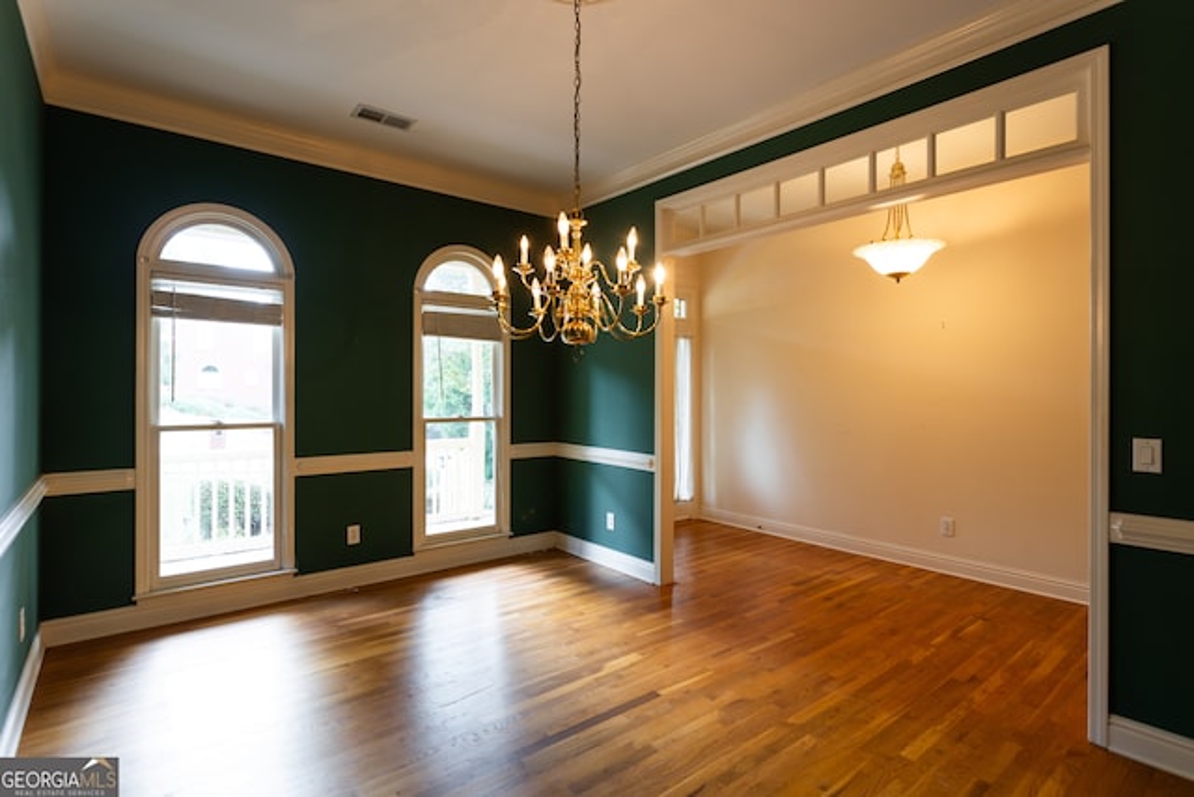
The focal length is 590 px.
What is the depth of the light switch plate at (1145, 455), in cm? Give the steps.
Endpoints: (1147, 437), (1147, 474)
Physical size ~ 14.0 cm
Size in pixels = 474 - 437 = 37 px
Depth = focal length * physical size / size in pixels = 590 * 14.0 / 37 = 223.2 cm
